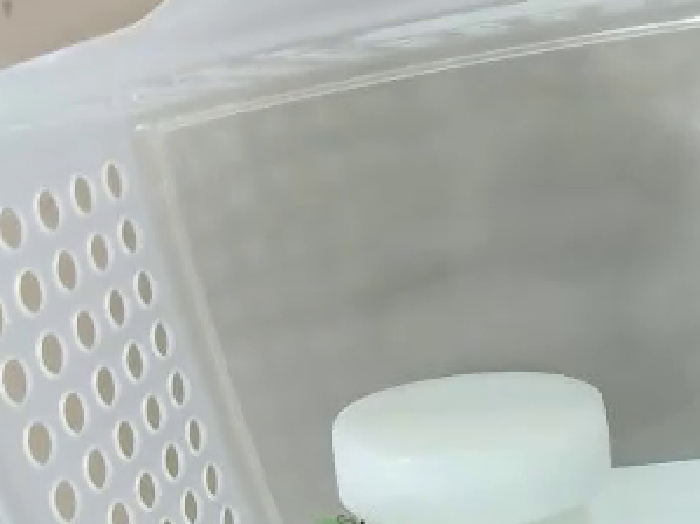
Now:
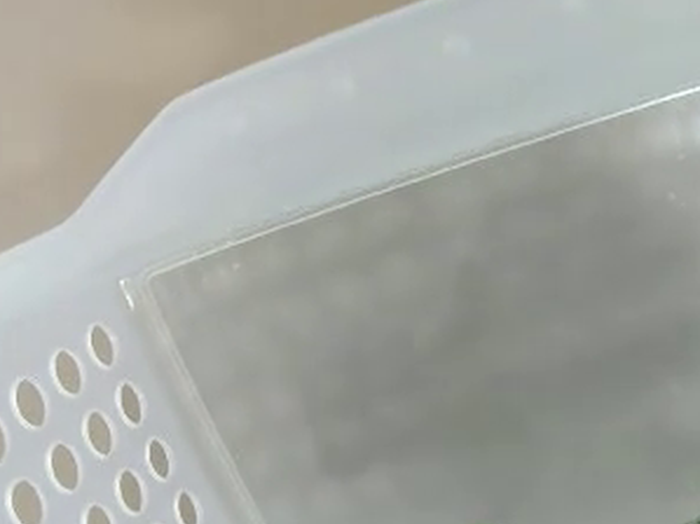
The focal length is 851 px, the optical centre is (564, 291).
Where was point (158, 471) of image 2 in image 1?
[141, 297]
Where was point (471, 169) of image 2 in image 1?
[451, 75]
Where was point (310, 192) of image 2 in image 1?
[323, 27]
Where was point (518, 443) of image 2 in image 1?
[457, 320]
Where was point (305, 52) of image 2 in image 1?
out of view
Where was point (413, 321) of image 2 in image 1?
[383, 199]
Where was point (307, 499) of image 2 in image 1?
[267, 349]
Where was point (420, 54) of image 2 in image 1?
out of view
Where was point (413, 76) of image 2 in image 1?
out of view
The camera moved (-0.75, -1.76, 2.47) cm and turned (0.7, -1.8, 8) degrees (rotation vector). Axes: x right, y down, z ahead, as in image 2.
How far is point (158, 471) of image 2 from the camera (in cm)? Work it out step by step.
Match in image 1: (141, 297)
Lens distortion: too large to triangulate
Depth ≈ 14.3 cm
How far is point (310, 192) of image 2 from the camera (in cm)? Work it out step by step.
Match in image 1: (323, 27)
Lens distortion: too large to triangulate
Depth ≈ 7.1 cm
